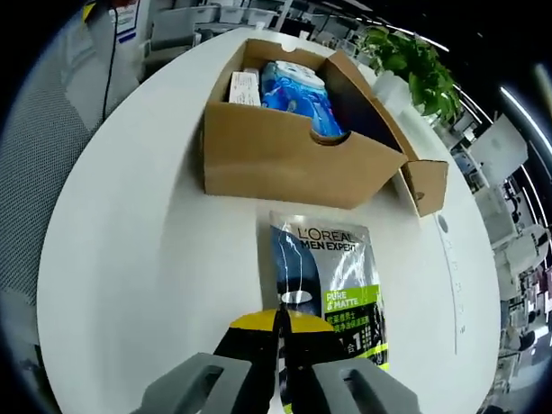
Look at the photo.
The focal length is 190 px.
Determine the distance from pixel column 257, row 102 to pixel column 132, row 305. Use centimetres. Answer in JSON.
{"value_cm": 18.9}
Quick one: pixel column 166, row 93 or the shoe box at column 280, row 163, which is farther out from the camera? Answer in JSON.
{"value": "pixel column 166, row 93"}
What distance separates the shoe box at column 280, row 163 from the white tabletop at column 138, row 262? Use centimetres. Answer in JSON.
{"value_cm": 13.3}
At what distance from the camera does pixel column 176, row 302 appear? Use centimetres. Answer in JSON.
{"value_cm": 11.0}
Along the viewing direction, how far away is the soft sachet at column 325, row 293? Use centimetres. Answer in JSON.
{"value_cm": 13.5}
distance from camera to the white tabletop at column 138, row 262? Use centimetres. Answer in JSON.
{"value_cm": 11.4}
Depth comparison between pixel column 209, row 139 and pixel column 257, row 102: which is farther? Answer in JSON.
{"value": "pixel column 257, row 102"}
